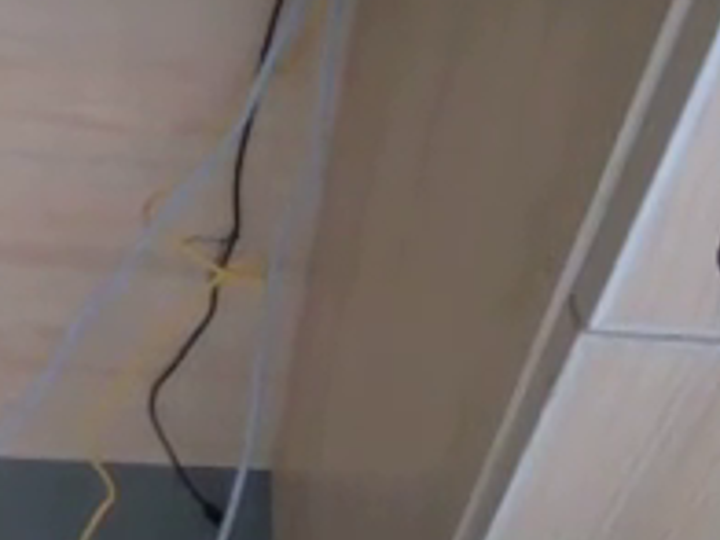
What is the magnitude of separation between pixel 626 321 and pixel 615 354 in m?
0.015

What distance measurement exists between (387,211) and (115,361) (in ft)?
1.775

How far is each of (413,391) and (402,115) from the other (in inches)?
6.08

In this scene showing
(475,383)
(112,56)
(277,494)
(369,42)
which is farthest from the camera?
(277,494)

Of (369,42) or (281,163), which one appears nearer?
(369,42)

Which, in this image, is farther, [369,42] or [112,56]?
[112,56]

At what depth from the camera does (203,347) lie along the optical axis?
1.139 meters

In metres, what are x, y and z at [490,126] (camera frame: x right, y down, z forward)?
(0.049, -0.055, 0.489)

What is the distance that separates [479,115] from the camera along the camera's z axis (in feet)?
1.655

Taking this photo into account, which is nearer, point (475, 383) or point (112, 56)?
point (475, 383)

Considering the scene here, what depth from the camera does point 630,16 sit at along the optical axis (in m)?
0.343

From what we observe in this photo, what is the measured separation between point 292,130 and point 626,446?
56.4 centimetres

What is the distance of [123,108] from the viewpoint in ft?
3.074

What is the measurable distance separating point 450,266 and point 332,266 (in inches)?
13.85

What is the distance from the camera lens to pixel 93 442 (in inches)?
49.08

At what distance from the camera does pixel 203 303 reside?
1.103m

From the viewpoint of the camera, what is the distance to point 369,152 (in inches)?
30.22

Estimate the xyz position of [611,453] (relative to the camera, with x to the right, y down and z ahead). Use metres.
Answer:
(0.083, 0.063, 0.434)

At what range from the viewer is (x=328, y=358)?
88.7 centimetres

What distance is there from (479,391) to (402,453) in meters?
0.151

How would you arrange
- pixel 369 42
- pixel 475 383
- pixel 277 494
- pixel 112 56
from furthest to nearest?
pixel 277 494, pixel 112 56, pixel 369 42, pixel 475 383

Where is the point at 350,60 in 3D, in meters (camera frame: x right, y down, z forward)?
(-0.009, -0.144, 0.857)

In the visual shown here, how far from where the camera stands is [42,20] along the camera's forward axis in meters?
0.873
